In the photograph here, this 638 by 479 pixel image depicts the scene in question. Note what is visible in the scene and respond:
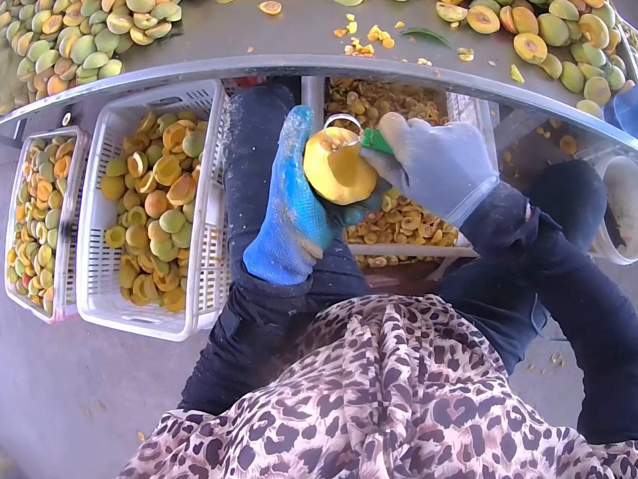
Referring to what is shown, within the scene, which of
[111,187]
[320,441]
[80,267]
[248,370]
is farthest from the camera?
[111,187]

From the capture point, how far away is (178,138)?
0.62m

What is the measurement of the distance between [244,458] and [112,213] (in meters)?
0.70

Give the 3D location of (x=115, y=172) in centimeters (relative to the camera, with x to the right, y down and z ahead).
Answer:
(-48.2, -16.2, 61.6)

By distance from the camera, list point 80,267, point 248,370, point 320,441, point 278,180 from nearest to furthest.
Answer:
point 320,441, point 278,180, point 248,370, point 80,267

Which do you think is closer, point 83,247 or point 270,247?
point 270,247

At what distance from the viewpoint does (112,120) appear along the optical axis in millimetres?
607

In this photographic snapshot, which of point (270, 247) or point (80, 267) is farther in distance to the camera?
point (80, 267)

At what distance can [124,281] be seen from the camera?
69.3 centimetres

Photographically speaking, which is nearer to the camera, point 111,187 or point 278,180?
point 278,180

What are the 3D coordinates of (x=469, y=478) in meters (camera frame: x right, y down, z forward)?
(0.084, 0.131, 0.119)

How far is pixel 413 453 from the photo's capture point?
14.0 cm

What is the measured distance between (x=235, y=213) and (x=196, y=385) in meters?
0.22

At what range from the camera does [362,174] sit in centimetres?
28.0

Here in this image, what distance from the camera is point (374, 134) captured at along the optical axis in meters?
0.26

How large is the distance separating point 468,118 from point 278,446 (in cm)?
61.5

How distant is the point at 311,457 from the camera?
147 millimetres

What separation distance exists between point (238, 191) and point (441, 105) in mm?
586

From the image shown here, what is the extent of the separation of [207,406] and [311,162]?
0.840 feet

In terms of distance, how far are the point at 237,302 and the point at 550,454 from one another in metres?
0.29

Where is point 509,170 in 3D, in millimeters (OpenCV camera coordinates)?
(529, -194, 736)

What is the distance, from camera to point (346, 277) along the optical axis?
16.19 inches

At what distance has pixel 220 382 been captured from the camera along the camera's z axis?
270mm
